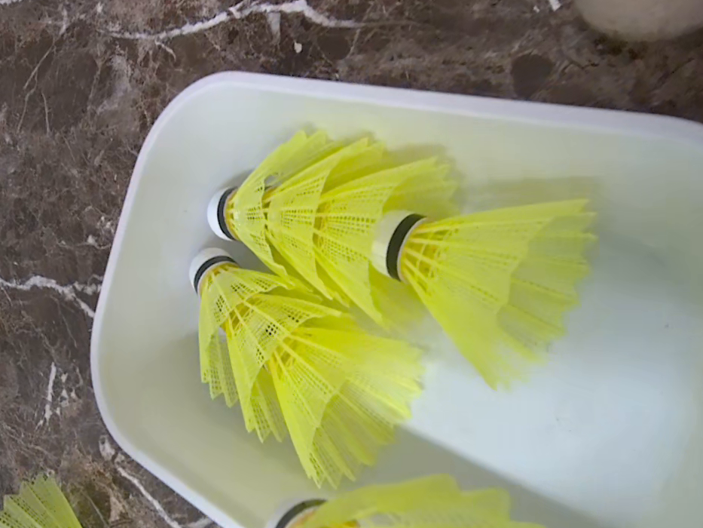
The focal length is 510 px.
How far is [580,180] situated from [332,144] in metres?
0.092

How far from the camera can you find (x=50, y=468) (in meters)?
0.324

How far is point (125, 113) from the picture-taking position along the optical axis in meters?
0.342

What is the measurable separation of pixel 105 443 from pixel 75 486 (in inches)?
1.64

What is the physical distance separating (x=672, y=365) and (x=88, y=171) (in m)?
0.353

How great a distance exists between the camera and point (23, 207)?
380mm

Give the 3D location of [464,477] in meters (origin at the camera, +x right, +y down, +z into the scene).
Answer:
(0.046, 0.084, 0.214)

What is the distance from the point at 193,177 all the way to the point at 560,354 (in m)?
0.182

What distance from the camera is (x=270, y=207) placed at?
0.224 m

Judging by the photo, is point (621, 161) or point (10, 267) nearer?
point (621, 161)

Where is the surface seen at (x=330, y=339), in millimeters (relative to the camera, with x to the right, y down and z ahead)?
(-10, 29, 201)

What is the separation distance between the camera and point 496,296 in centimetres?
17.7

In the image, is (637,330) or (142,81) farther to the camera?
(142,81)

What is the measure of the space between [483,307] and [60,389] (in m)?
0.302

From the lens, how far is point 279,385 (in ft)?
0.655

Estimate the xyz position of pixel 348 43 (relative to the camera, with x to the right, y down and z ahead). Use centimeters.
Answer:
(-0.4, -10.4, 27.5)

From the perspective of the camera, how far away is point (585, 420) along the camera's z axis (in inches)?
7.90

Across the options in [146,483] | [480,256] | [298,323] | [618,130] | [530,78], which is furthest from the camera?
[146,483]

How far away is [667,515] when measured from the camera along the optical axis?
0.602 ft

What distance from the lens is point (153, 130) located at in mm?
231

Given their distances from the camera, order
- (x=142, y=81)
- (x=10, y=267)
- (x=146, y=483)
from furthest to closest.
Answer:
(x=10, y=267), (x=142, y=81), (x=146, y=483)

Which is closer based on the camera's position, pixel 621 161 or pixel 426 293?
pixel 621 161
